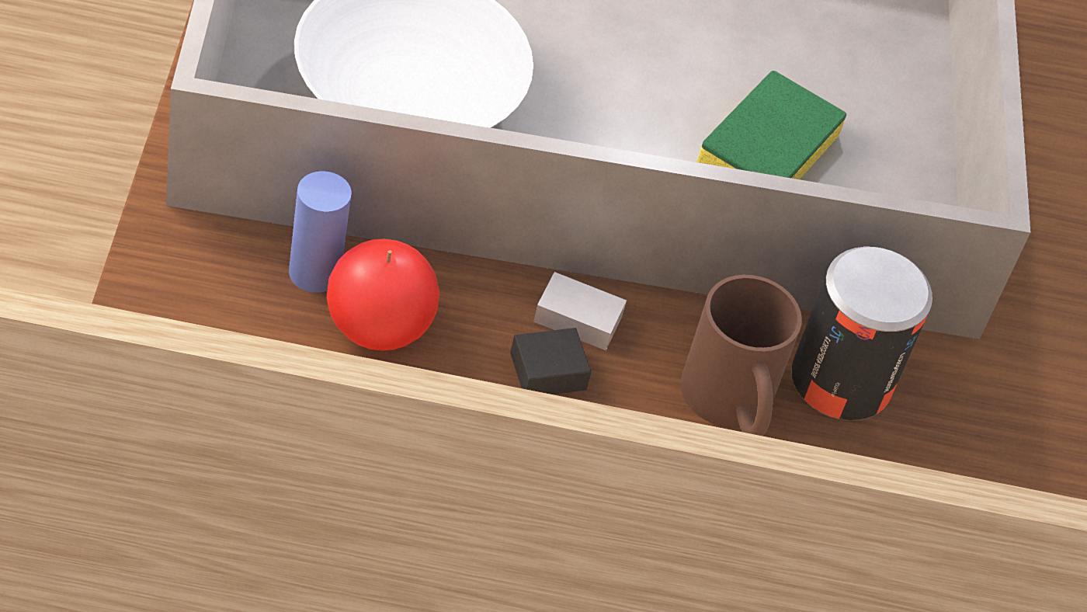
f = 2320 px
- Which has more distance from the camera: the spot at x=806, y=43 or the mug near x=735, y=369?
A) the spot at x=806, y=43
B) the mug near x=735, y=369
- A
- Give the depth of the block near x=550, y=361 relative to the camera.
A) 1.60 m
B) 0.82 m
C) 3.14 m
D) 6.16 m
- A
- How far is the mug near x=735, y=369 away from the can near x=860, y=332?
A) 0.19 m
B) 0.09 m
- B
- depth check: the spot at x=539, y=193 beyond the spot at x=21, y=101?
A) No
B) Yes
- A
